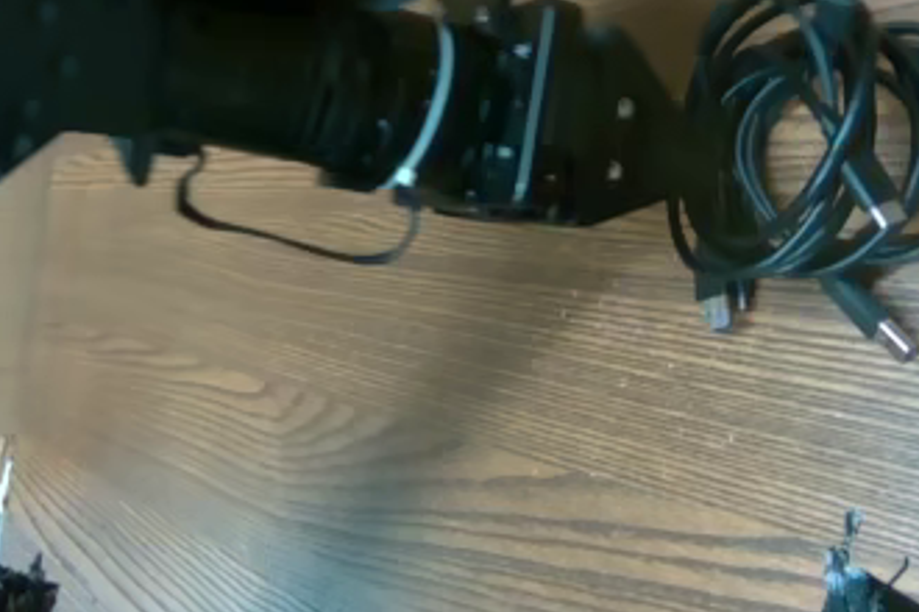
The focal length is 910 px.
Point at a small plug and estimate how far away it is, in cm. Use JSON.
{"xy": [873, 321], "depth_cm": 31.1}
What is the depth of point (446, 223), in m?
0.48
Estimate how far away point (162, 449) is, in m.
0.69
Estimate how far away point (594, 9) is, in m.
0.42
